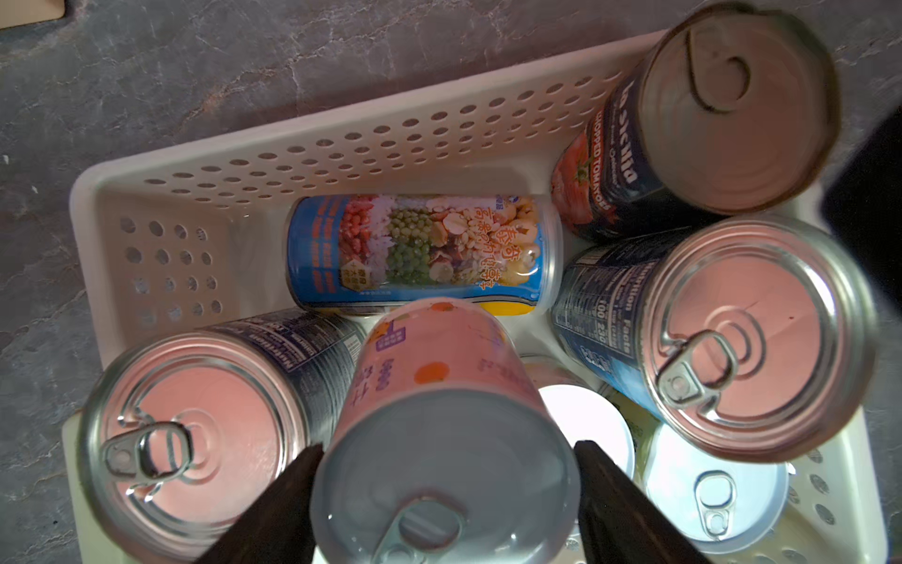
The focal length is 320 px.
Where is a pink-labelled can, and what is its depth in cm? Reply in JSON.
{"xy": [449, 474], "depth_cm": 7.7}
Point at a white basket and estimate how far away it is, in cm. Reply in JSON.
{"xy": [180, 214], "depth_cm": 19.0}
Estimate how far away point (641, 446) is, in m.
0.17
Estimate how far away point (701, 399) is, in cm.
11.8
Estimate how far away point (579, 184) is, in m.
0.18
